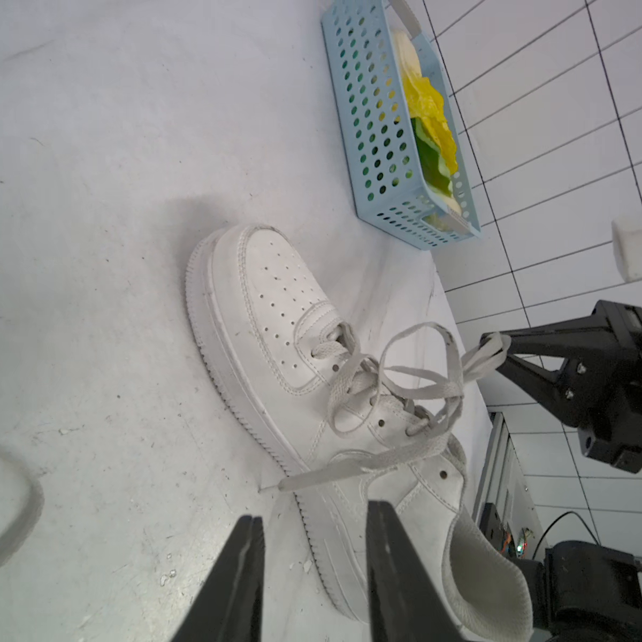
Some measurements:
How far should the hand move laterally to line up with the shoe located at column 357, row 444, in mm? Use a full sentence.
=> Compared with the fingertips, the shoe located at column 357, row 444 sits off to the side by 35mm right.
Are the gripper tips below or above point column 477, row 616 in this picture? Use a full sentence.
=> In the picture, the gripper tips are above point column 477, row 616.
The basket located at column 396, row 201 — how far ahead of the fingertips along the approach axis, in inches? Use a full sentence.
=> Along the tool axis, the basket located at column 396, row 201 sits beyond the tool tip by 12.8in.
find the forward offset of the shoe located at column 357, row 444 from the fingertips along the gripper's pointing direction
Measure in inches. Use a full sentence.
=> Counting only the direction the gripper points, the shoe located at column 357, row 444 is ahead of the jaw tips by 3.5in.
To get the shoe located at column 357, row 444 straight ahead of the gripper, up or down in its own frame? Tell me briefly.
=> Move down.
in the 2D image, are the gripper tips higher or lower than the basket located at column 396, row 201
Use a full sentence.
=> The gripper tips are lower in the 2D image.
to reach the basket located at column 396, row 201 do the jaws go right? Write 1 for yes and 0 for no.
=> 1
